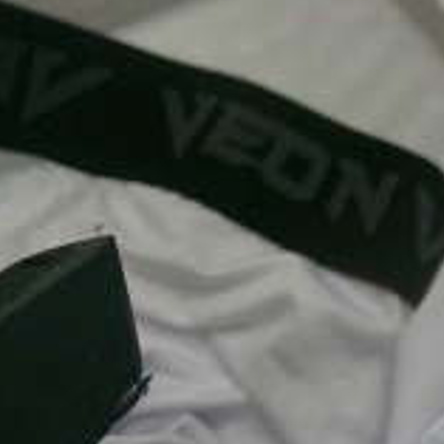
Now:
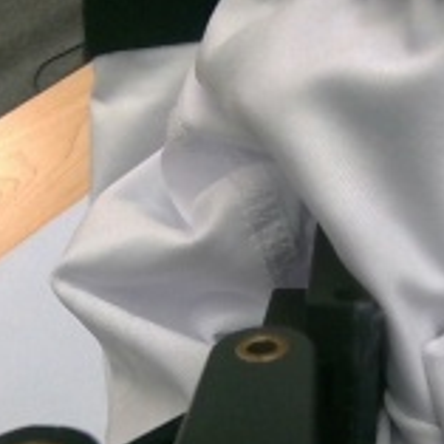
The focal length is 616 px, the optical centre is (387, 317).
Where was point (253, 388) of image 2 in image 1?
out of view
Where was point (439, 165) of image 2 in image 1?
out of view
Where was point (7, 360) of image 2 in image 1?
out of view
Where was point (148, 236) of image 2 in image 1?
out of view
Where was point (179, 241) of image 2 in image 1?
out of view
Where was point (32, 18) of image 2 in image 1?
out of view
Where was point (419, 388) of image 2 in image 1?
out of view
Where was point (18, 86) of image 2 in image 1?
out of view
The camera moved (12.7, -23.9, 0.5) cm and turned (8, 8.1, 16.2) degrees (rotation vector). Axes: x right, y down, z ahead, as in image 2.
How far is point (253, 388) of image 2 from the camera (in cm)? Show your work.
Same point in image 1: out of view, so can't triangulate
Depth by eye ≈ 7.2 cm
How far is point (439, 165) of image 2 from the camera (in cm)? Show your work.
Same point in image 1: out of view, so can't triangulate
Depth by eye ≈ 9.2 cm
